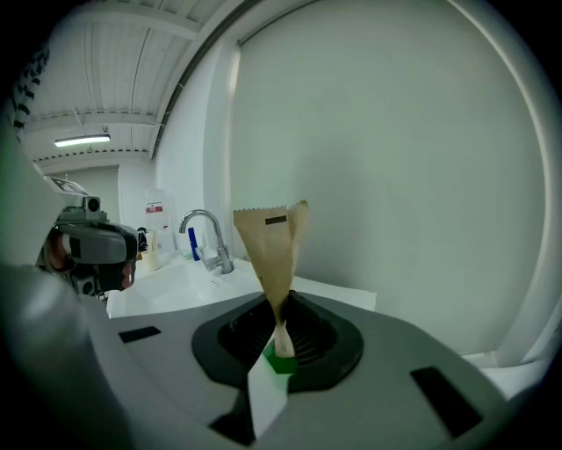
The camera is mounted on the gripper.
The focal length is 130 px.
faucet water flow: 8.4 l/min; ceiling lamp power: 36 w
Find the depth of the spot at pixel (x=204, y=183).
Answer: Approx. 63.9 cm.
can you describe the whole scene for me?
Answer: it's a fisheye view from a gripper, with a tan packet standing upright in the middle. behind it there's a white sink with a curved chrome faucet and a big pale greenish-grey panel. on the left there's another dark grey device, with a white ceiling and a lit lamp above.
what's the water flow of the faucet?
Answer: 8.4 l/min
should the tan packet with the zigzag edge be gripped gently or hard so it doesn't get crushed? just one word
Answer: gently
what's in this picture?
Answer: a gripper's-eye view of a tan paper-like packet with a zigzag top edge, with a sink and chrome faucet behind it.
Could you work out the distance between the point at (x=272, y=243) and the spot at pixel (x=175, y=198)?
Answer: Approx. 143.2 cm.
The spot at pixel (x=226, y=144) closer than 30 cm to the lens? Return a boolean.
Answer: False
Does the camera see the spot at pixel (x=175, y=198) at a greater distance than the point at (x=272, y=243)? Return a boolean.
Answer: True
